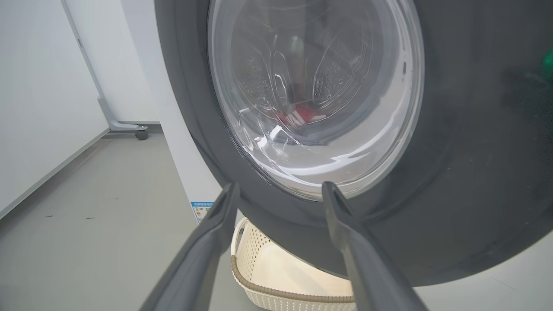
What's the range from the camera to the spot at [68, 280]?
roughly 39.7 cm
Who's farther from the camera here, the spot at [80, 278] or the spot at [173, 202]?
the spot at [173, 202]
The spot at [177, 217] further away than the spot at [48, 278]? Reply YES or NO.
YES
Estimate the distance between the camera and the spot at [268, 272].
roughly 49.4 cm
Between the spot at [48, 278] and the spot at [68, 280], what's the distance?
roughly 3.8 cm
Distance of the spot at [51, 257] from the lens?
roughly 41.7 cm
Give an estimate of the distance between the spot at [80, 278] and the spot at [177, 217].
roughly 22.9 cm
